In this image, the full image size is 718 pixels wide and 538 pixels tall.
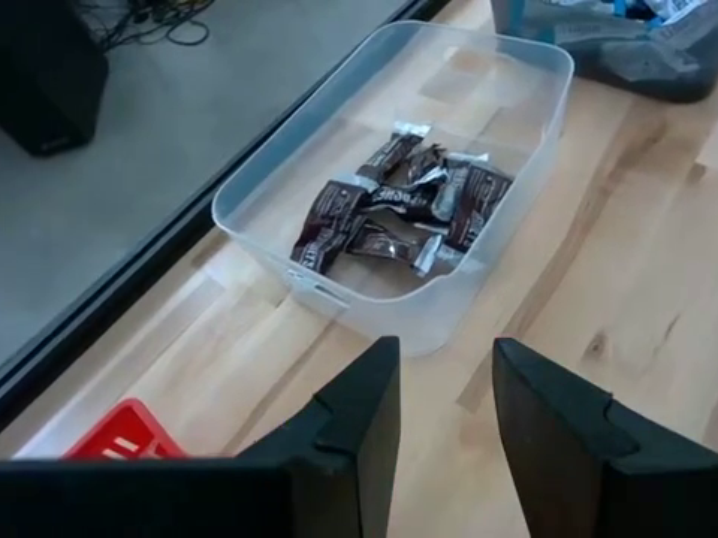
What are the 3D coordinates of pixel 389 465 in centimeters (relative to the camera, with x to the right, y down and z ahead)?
(0.5, 3.4, 8.2)

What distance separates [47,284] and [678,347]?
185.3 cm

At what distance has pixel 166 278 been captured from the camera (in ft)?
1.191

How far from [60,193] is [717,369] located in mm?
2163

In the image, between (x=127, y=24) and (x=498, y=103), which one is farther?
(x=127, y=24)

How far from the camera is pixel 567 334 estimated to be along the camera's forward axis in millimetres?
260

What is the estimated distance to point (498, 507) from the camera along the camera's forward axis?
223 millimetres

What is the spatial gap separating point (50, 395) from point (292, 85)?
1.813 metres

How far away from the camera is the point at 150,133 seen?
2004mm

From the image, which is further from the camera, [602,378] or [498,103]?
[498,103]

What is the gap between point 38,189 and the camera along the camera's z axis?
1979 mm

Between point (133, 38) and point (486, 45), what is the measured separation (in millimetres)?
2583

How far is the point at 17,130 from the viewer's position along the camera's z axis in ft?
6.514

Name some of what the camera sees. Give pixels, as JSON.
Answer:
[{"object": "clear plastic bin", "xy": [521, 67]}]

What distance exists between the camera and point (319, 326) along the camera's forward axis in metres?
0.306

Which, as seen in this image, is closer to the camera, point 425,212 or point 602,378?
point 602,378

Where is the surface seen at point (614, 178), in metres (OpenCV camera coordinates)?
(0.170, -0.060, 0.309)

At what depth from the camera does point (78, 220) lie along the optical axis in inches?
71.18
